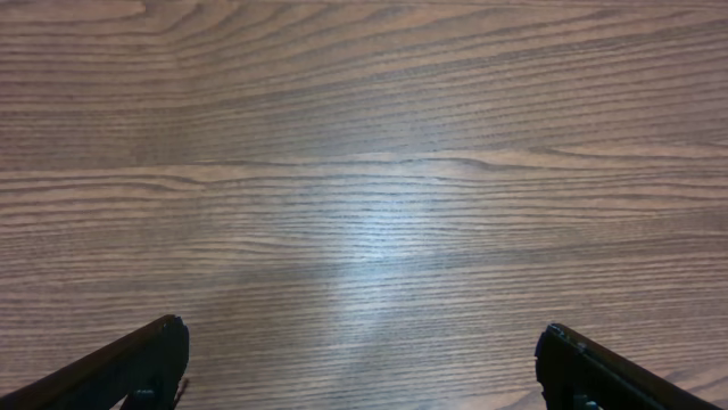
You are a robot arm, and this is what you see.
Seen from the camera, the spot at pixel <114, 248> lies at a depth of 22.5cm.
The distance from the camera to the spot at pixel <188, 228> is 23.2cm.
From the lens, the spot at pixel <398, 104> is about 26.6cm away.
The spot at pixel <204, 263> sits 22.9cm from the camera.
